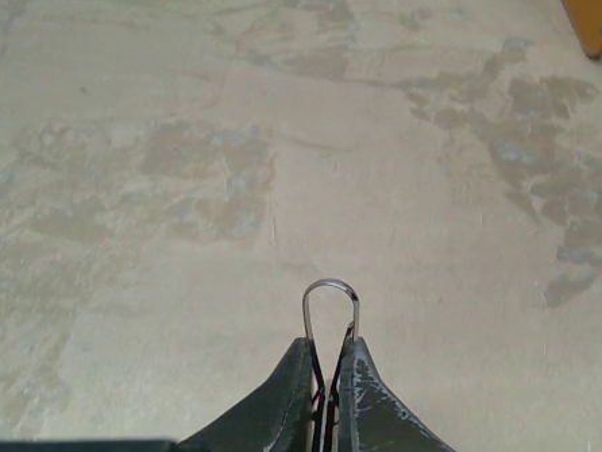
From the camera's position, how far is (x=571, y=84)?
0.329m

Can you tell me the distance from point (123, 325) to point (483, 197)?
193 millimetres

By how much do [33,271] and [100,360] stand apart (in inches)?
2.36

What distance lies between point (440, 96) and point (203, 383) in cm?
21.9

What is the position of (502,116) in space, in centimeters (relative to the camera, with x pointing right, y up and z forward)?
(12.4, 6.7, 31.4)

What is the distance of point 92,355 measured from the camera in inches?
9.32

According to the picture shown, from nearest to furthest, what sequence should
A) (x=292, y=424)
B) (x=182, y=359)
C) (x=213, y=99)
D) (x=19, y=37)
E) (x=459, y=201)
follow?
(x=292, y=424)
(x=182, y=359)
(x=459, y=201)
(x=213, y=99)
(x=19, y=37)

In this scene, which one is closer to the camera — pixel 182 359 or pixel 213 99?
pixel 182 359

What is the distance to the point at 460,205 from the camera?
10.89 inches

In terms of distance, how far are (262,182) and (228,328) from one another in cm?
8.5

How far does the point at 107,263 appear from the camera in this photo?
0.263m

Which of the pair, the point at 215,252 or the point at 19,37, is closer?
the point at 215,252

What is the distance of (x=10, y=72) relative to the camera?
1.124 ft

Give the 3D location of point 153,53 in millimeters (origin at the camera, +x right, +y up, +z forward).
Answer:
(-92, 109, 351)

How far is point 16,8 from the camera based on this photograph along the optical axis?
1.243 ft

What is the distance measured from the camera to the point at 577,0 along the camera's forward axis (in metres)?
0.356

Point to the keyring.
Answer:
(330,284)

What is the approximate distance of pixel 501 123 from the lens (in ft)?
1.018
